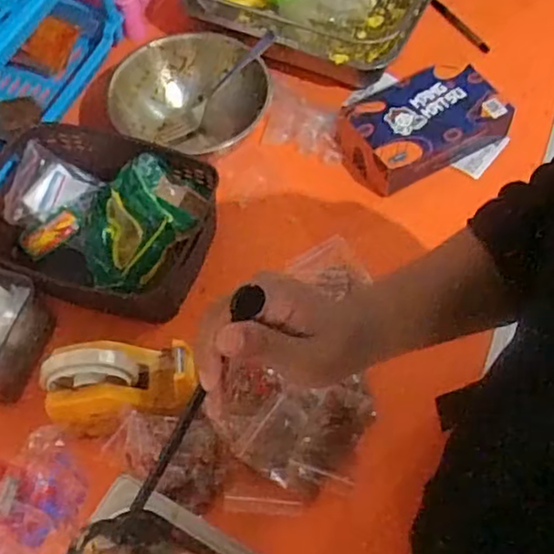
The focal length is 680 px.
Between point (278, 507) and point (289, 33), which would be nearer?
point (278, 507)

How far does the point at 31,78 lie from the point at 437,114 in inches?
21.89

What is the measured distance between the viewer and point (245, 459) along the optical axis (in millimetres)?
648

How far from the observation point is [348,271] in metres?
0.746

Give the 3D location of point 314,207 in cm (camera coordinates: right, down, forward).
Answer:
(4.5, -8.3, 80.7)

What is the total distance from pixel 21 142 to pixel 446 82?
1.667ft

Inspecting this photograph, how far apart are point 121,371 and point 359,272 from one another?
0.279 metres

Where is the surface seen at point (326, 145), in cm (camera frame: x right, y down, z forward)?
(6.1, -16.3, 83.2)

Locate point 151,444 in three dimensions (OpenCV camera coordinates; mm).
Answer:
(-118, 159, 645)

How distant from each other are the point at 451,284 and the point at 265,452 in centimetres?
27.1

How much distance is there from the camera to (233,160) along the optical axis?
2.798 ft

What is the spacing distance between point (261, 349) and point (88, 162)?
1.734ft

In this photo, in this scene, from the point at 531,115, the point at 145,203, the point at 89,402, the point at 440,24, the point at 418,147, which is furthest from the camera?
the point at 531,115

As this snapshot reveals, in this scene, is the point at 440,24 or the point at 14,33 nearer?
the point at 14,33

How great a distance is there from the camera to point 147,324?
743 mm

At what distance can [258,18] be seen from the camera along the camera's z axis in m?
0.866

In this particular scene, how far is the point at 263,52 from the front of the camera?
0.854 metres

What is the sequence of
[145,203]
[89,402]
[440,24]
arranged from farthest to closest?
1. [440,24]
2. [145,203]
3. [89,402]

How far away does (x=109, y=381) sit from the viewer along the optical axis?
626mm

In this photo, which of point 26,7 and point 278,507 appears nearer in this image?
point 278,507

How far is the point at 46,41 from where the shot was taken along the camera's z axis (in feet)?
3.019

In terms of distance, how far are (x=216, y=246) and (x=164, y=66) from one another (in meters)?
0.263

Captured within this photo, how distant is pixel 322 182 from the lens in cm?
81.8
